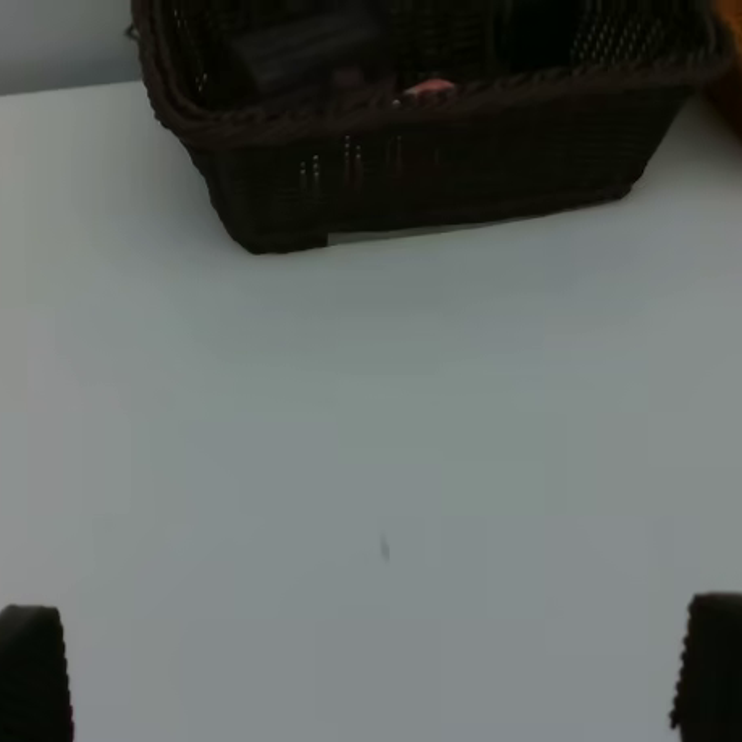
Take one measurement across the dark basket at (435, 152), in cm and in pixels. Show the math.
Physical span ≈ 26.5 cm
Opposite edges: (164, 126), (670, 126)
Apparent span = 670 - 164 = 506 px
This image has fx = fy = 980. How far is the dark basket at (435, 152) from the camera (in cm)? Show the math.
Distance = focal length · physical span / apparent span = 980 · 26.5 / 506 = 51.3 cm
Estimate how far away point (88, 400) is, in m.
0.489
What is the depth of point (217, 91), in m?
0.644
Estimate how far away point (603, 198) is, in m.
0.573
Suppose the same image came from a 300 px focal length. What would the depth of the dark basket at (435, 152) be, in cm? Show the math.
Distance = focal length · physical span / apparent span = 300 · 26.5 / 506 = 15.7 cm
